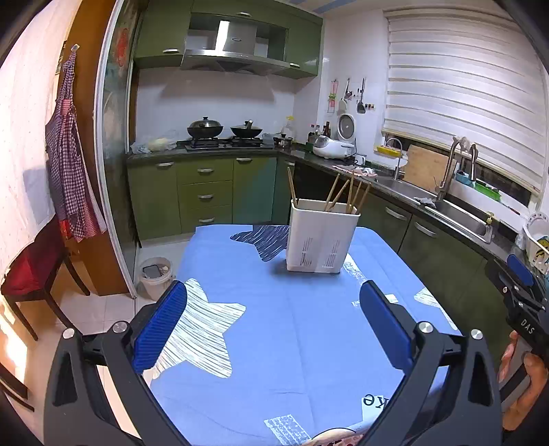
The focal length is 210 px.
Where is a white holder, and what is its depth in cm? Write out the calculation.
Pixel: (321, 240)
Endpoints: (288, 234), (351, 240)
Size in the image = sqrt((351 - 288)**2 + (240 - 234)**2) = 63 px
Actual size ~ 13.9 cm
Depth = focal length * actual size / size in the image = 210 * 13.9 / 63 = 46.3 cm
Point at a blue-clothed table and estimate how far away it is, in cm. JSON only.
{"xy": [275, 326], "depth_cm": 34.2}
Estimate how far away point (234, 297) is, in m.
0.397
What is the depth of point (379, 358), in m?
0.277
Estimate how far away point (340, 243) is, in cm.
44.5
